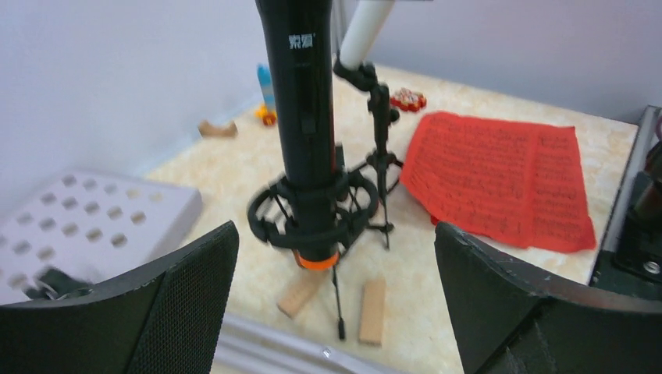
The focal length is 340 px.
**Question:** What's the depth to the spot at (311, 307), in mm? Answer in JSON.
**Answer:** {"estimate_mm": 420}

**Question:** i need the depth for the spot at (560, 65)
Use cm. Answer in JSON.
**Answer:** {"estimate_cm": 67.9}

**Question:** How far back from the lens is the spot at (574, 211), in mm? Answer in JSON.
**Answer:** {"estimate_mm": 478}

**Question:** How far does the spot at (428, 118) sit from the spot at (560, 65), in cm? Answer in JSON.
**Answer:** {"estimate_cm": 29.5}

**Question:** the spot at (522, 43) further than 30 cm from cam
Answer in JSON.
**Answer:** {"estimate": true}

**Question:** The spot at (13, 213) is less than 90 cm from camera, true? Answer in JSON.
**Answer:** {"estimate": true}

